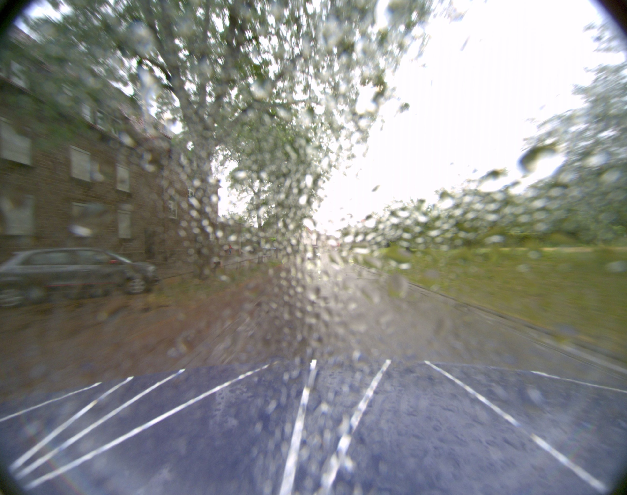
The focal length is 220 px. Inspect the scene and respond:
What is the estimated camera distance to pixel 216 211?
29403mm

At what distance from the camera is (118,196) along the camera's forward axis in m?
14.8

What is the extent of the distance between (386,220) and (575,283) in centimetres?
1733

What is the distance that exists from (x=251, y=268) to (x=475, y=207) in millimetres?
13336

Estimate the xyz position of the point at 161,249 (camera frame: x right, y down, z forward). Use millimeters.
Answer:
(-13213, -12, 19045)

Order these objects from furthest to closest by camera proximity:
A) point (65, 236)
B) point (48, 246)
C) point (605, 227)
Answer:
point (605, 227), point (65, 236), point (48, 246)

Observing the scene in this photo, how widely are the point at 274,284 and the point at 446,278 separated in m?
7.66

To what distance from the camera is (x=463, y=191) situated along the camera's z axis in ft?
41.5

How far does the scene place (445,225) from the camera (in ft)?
40.1

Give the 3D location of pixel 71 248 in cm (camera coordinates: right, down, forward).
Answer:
(-1329, -7, 1206)

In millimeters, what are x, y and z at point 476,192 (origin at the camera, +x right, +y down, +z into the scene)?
(8199, -2898, 11172)

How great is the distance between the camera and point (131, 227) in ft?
52.1

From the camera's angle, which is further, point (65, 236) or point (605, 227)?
point (605, 227)

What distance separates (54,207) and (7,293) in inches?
342

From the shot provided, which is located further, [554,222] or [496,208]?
[496,208]

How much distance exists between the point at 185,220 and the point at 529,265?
25.8 m

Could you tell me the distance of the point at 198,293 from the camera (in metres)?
7.24

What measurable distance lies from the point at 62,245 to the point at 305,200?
15.2 metres

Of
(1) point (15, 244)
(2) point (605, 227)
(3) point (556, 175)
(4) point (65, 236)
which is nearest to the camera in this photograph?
(3) point (556, 175)

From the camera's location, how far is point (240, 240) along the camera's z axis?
1524 inches

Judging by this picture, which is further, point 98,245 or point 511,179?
point 98,245

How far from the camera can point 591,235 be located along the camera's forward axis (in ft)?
61.9

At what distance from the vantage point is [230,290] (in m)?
8.24
